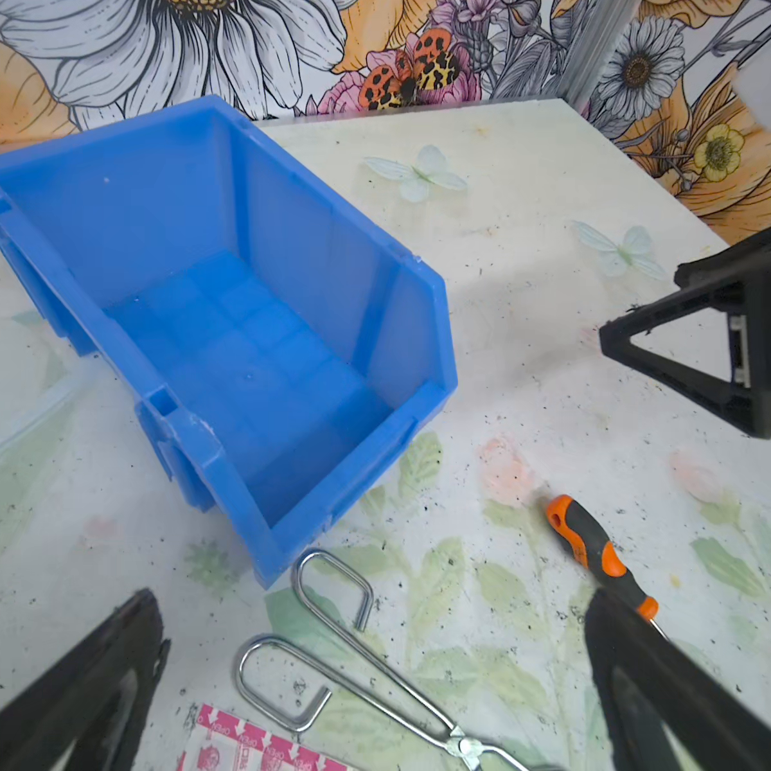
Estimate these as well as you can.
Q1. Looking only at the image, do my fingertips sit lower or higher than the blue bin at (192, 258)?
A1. Lower

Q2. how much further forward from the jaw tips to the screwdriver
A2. About 0.143 m

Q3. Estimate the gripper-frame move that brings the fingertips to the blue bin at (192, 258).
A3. Left: 0.143 m, up: 0.008 m, forward: 0.287 m

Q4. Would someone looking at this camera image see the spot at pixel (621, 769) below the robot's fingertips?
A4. Yes

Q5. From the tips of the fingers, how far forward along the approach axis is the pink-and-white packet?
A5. About 0.048 m

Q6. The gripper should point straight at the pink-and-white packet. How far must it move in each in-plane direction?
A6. Left: 0.070 m, down: 0.151 m

